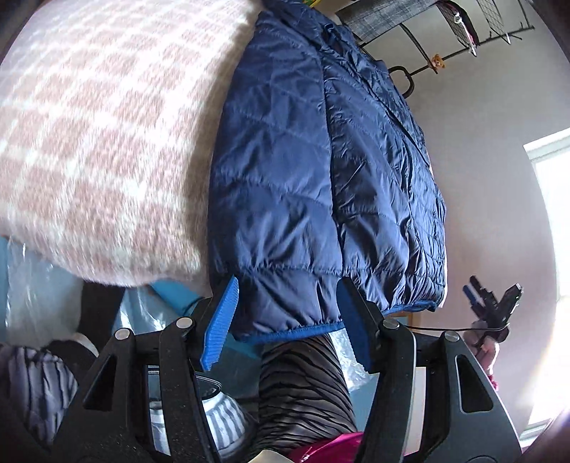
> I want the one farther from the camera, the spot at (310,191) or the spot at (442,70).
Between the spot at (310,191) and the spot at (442,70), the object deeper in the scene is the spot at (442,70).
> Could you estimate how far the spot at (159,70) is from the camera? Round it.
The spot at (159,70) sits 5 in from the camera.
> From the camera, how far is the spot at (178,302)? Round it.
The depth at the spot at (178,302) is 15 in.
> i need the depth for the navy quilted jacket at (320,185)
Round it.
From the viewpoint of this photo, the navy quilted jacket at (320,185) is 8 in away.
